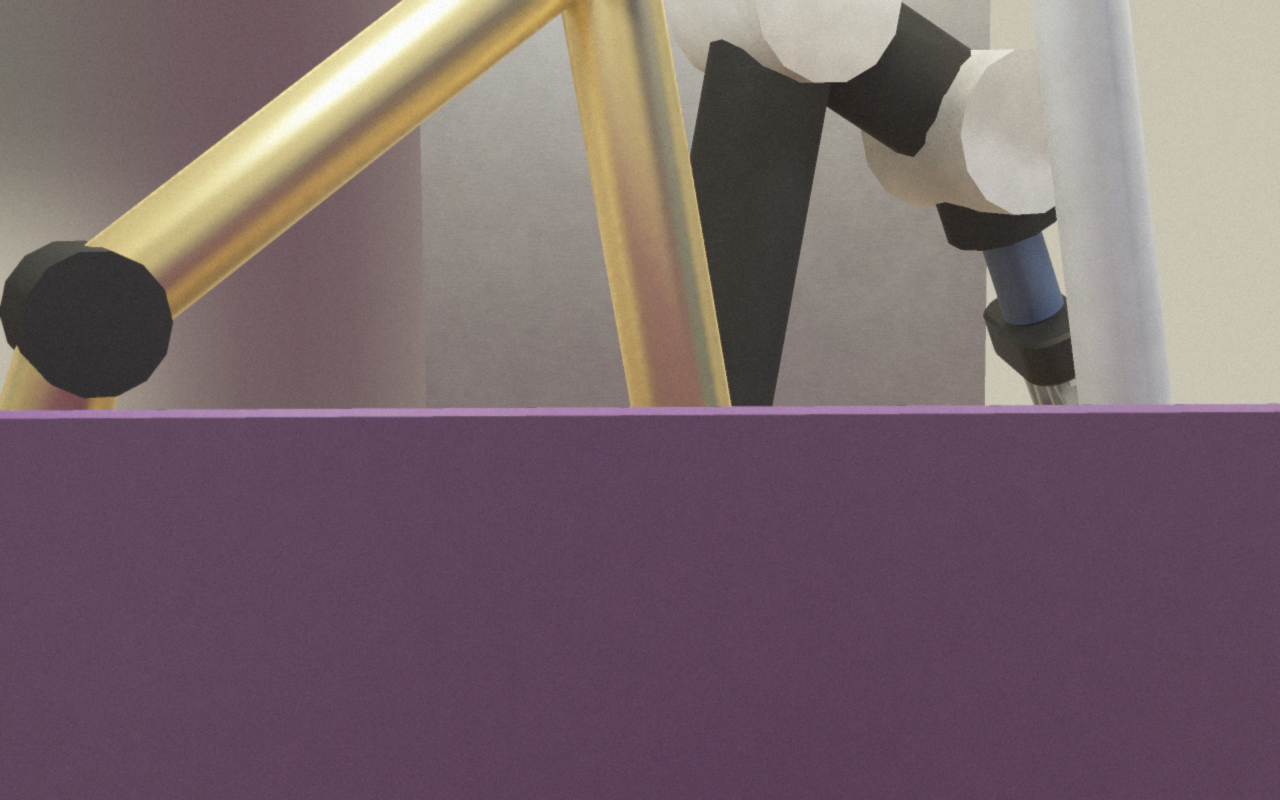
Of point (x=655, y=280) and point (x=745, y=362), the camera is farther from point (x=745, y=362).
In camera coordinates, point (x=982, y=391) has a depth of 2.5 metres.
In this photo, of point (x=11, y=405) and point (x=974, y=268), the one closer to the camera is point (x=11, y=405).
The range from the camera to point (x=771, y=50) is 1.4 metres.
